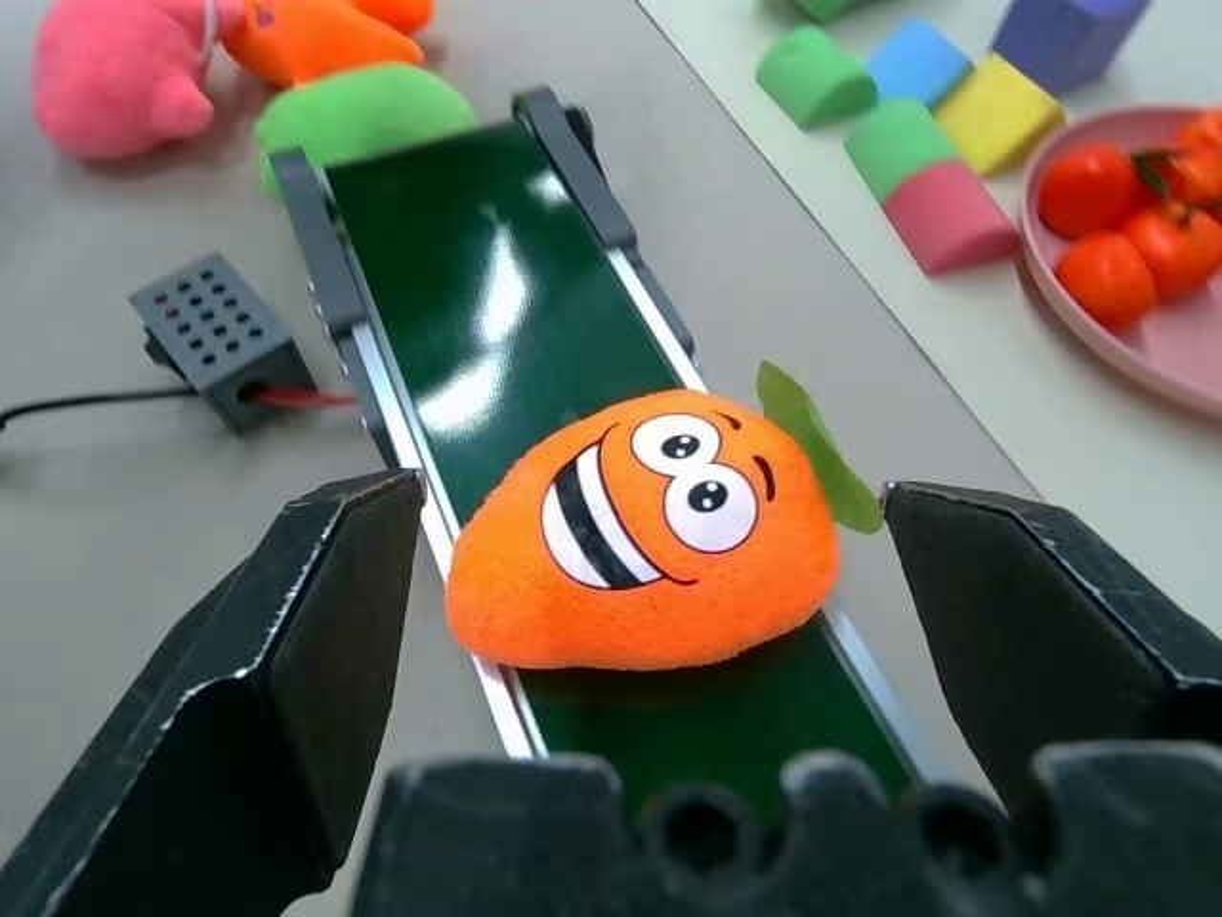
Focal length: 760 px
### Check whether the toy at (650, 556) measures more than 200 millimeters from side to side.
no

